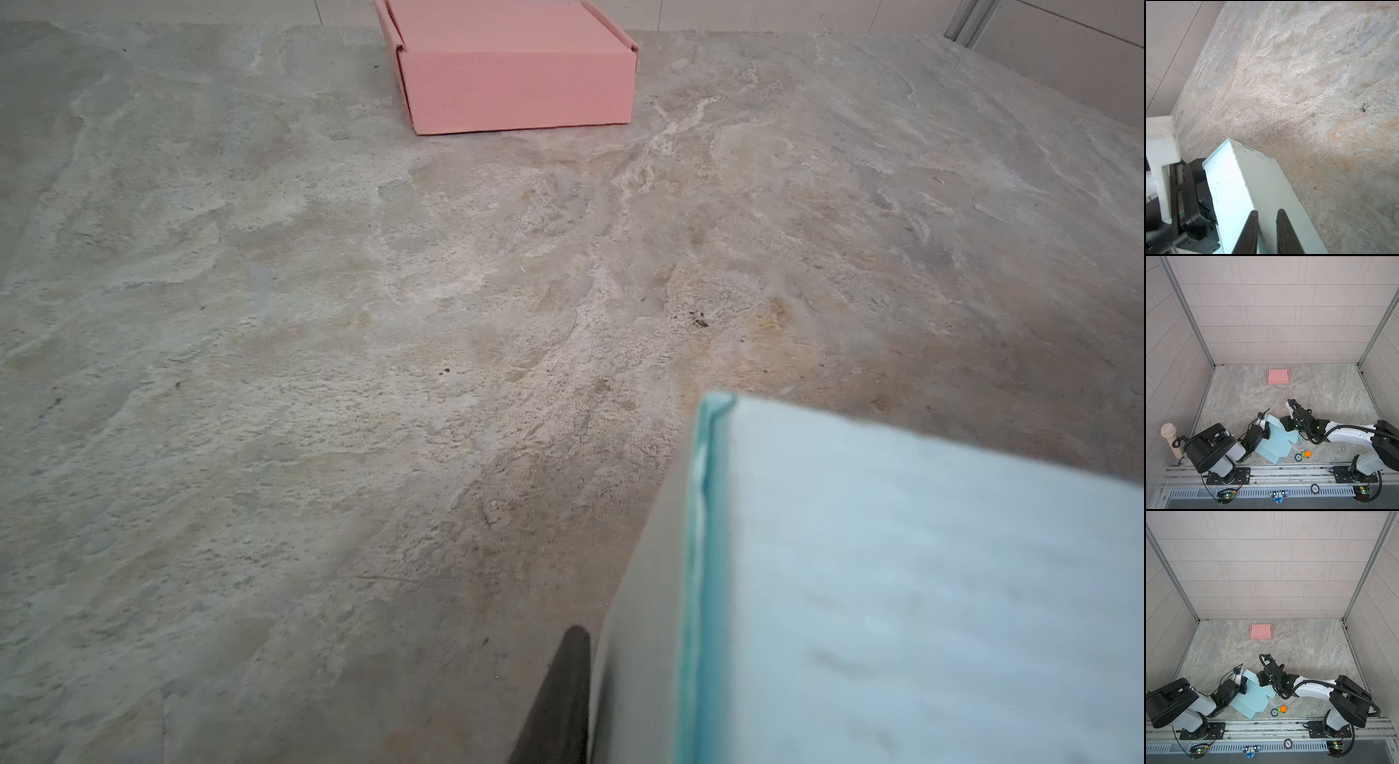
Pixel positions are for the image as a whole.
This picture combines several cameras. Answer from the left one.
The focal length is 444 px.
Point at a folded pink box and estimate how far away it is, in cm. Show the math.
Location: (512, 64)
Edge pixels: (397, 64), (635, 73)
Apparent size = √((635 - 397)² + (73 - 64)²) = 238 px
Physical size ≈ 14.9 cm
Distance from the camera = focal length · physical size / apparent size = 444 · 14.9 / 238 = 27.8 cm
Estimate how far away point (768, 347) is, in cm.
20.5
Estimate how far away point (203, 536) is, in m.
0.131
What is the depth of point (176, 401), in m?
0.155
